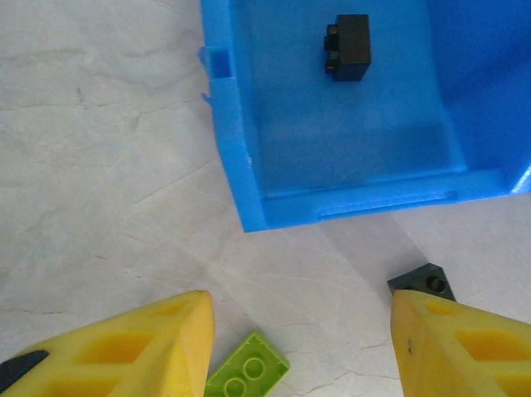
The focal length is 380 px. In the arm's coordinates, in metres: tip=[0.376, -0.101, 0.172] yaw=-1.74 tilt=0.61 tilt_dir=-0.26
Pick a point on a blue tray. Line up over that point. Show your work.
Blue tray: pixel (285, 209)
Spot straight below the gripper: (285, 261)
Gap right in the image ≈ -0.001 m
Gap up in the image ≈ 0.030 m
Image right, in the arm's axes = (cos(yaw), sin(yaw)) = (cos(-1.74), sin(-1.74)) = (-0.168, -0.986)
Image up, in the arm's axes = (-sin(yaw), cos(yaw)) = (0.986, -0.168)
Move = gap right * image right + gap up * image up = -0.001 * (-0.168, -0.986) + 0.030 * (0.986, -0.168) = (0.030, -0.004) m
Target = tip + move = (0.376, -0.101) + (0.030, -0.004) = (0.406, -0.105) m
Distance to move = sqrt(0.030^2 + (-0.004)^2) = 0.030 m
Lined up before the move (within 0.02 m)? 0.030 >= 0.02, so no
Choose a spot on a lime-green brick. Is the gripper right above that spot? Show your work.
Lime-green brick: pixel (245, 368)
Spot straight below the gripper: (285, 261)
Gap right in the image ≈ -0.024 m
Gap up in the image ≈ -0.063 m
Image right, in the arm's axes = (cos(yaw), sin(yaw)) = (cos(-1.74), sin(-1.74)) = (-0.168, -0.986)
Image up, in the arm's axes = (-sin(yaw), cos(yaw)) = (0.986, -0.168)
Move = gap right * image right + gap up * image up = -0.024 * (-0.168, -0.986) + (-0.063) * (0.986, -0.168) = (-0.058, 0.034) m
Target = tip + move = (0.376, -0.101) + (-0.058, 0.034) = (0.318, -0.067) m
Distance to move = sqrt((-0.058)^2 + 0.034^2) = 0.067 m
Lined up (within 0.02 m)? 0.067 >= 0.02, so no
